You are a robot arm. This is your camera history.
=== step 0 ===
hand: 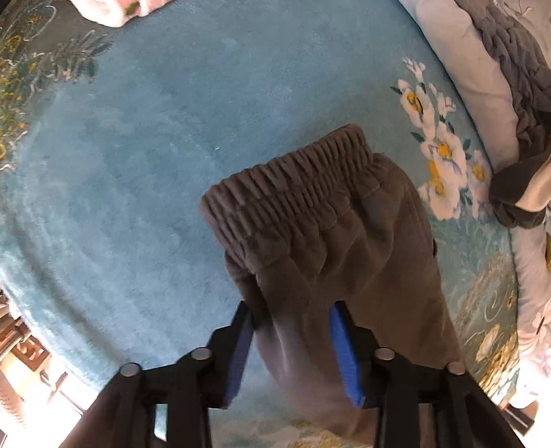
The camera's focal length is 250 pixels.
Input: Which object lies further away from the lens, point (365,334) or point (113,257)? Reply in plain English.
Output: Comparing how far point (365,334) and point (113,257) are from the camera, the farther is point (113,257).
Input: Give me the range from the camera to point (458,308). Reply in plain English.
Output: In this image, the depth of point (458,308) is roughly 0.280 m.
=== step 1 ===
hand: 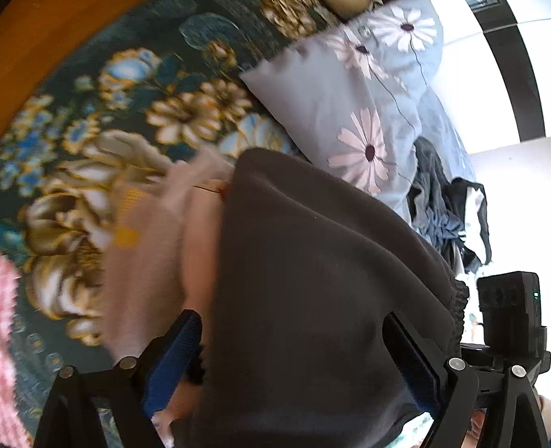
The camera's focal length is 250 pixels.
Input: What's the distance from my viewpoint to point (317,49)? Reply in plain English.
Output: Point (317,49) is at a depth of 0.360 m.
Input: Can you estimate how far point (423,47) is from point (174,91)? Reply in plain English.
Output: The 3D distance between point (174,91) and point (423,47) comes to 0.717 m.
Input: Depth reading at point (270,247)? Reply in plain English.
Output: Point (270,247) has a depth from the camera of 0.136 m.
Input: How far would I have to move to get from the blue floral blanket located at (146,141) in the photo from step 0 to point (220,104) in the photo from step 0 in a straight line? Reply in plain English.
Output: The distance from the blue floral blanket located at (146,141) in the photo from step 0 to point (220,104) in the photo from step 0 is 0.066 m.
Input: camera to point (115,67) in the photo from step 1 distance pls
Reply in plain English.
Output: The z-distance from the camera to point (115,67) in the photo from step 1 is 0.211 m.
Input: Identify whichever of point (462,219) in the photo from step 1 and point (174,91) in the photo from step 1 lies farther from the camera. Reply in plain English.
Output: Checking point (462,219) in the photo from step 1 against point (174,91) in the photo from step 1, the farther from the camera turns out to be point (462,219) in the photo from step 1.
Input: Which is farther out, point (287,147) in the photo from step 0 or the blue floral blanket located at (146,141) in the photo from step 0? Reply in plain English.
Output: Checking point (287,147) in the photo from step 0 against the blue floral blanket located at (146,141) in the photo from step 0, the farther from the camera turns out to be point (287,147) in the photo from step 0.
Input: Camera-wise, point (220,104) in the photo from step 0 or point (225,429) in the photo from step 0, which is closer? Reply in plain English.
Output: Measured from the camera, the closer of point (220,104) in the photo from step 0 and point (225,429) in the photo from step 0 is point (220,104) in the photo from step 0.
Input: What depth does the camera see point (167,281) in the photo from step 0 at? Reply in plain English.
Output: Point (167,281) in the photo from step 0 appears at a camera distance of 0.185 m.
